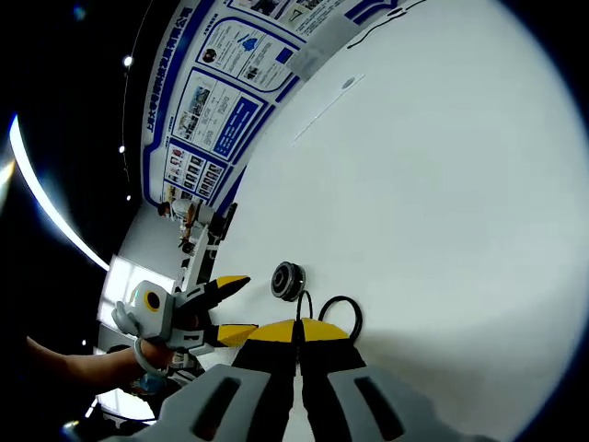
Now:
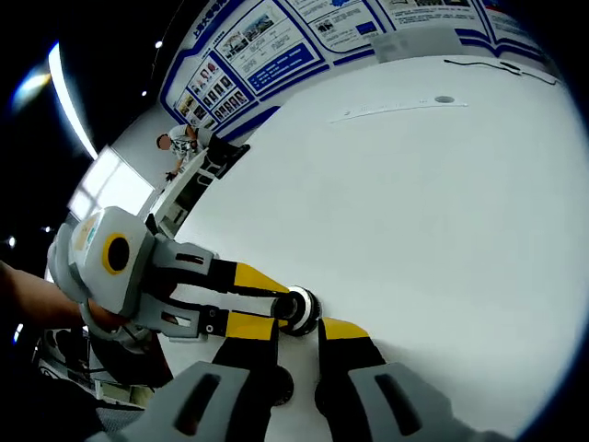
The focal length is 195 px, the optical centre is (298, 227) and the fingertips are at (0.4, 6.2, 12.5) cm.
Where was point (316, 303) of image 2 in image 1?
[298, 269]
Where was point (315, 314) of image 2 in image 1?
[297, 274]
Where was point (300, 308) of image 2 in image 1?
[284, 273]
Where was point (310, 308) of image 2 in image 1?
[290, 270]
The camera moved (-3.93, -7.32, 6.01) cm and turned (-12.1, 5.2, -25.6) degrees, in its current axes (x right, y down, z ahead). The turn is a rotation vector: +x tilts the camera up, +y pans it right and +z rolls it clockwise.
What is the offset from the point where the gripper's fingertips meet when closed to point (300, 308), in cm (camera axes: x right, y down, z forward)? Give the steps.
Same point in image 1: (284, 273)
Lens distortion: small
Corrected for the turn = (284, 273) rotated by (12.1, -5.2, 25.6) degrees = (258, 218)
Disparity in y = 218 - 308 = -90 px
Pixels from centre = 218 - 227 = -9 px
Depth = (focal length * move down - pixels from centre * move ahead) / disparity = (195 * (-7.32) - (-9) * 6.01) / (-90) = (-1427.4 - (-54.09)) / (-90) = -1373.31 / (-90) = 15.3 cm
Right of the camera ~ 0.2 cm
Down from the camera ~ 6.7 cm
Offset = (right, down, depth) - fingertips = (0.2, 6.7, 15.3) - (0.4, 6.2, 12.5) = (-0.2, 0.5, 2.8) cm
Between the fingers? no
